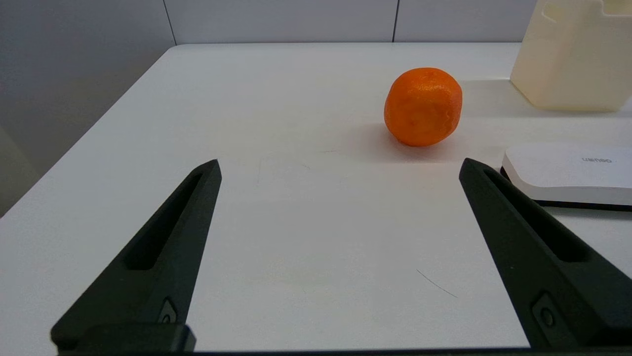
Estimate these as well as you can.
Prompt: Which is closer: the surface at (319, 60), the surface at (180, 202)?
Response: surface at (180, 202)

Prompt: Compare the depth of the surface at (511, 152) and the surface at (205, 298); which is closer to the camera?
Response: surface at (205, 298)

Prompt: Is the surface at (236, 34) in front of the surface at (319, 77), as seen from the camera?
Response: no

